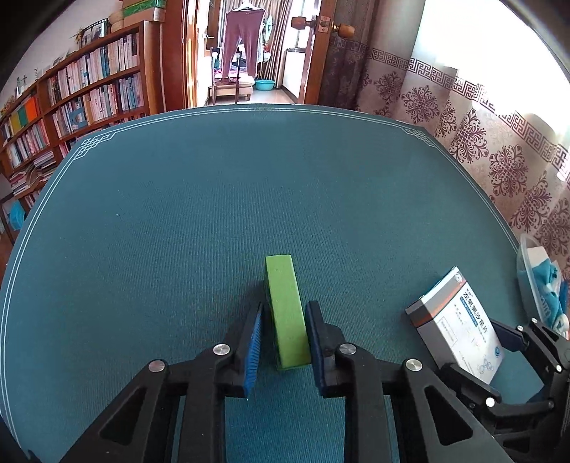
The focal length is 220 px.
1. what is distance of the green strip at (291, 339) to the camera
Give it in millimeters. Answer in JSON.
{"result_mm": 96}
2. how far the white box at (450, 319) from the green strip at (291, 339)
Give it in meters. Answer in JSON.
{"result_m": 0.11}
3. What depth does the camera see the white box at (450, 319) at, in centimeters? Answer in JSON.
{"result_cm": 12}
